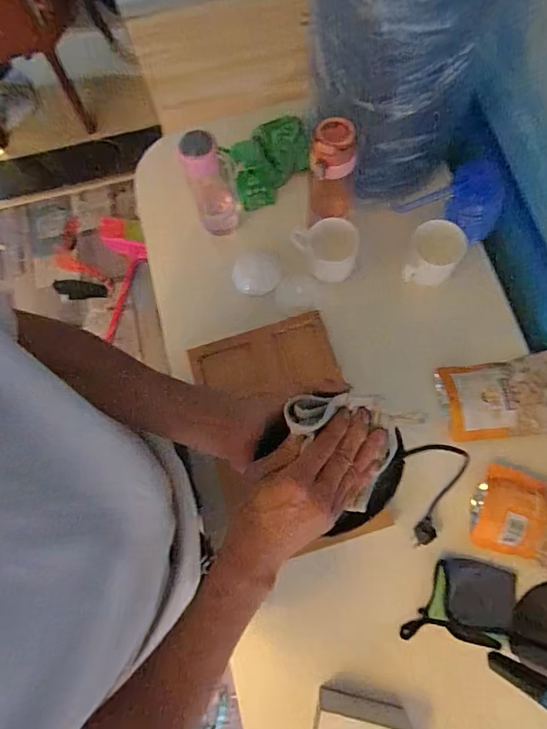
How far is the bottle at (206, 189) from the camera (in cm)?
73.8
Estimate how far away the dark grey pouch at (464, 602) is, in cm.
65.2
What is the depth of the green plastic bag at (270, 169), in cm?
86.4
